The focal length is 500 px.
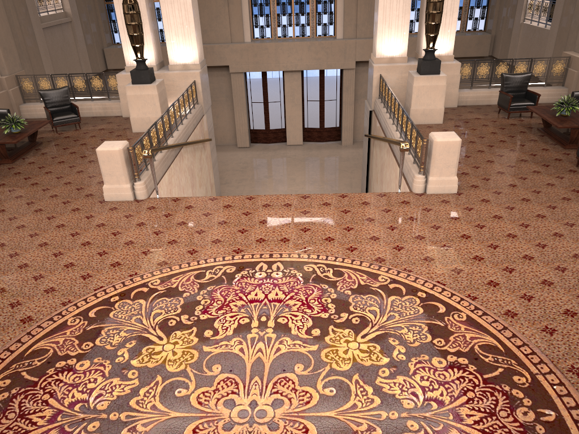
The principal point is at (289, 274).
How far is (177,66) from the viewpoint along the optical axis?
11.6 metres

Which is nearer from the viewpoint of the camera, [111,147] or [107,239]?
[107,239]

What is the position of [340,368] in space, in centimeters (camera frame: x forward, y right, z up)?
(432, 44, -82)

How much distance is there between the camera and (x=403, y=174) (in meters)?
8.12

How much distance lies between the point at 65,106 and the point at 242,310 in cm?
865

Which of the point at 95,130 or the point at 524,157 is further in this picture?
the point at 95,130

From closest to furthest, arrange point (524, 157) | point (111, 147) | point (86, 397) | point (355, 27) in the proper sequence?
point (86, 397)
point (111, 147)
point (524, 157)
point (355, 27)

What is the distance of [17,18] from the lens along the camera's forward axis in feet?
40.7

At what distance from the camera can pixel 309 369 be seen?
4324 millimetres

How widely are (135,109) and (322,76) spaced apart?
947 centimetres

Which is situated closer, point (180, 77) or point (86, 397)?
point (86, 397)

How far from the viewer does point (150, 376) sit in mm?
4325

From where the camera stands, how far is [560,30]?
12.7m

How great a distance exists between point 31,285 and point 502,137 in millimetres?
8520

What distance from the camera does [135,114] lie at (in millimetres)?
10596

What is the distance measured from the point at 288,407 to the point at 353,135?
53.3 feet

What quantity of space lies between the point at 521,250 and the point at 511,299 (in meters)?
1.12

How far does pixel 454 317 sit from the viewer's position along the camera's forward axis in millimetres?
4871

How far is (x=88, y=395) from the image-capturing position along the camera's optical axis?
4.15m

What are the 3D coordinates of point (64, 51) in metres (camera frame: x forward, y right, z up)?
(15.05, -6.79, 6.72)

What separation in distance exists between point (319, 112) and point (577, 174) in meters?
12.3

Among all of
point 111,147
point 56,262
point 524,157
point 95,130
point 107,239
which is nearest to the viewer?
point 56,262

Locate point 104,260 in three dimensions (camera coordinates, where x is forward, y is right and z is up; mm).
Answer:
(6069, -2256, 170)
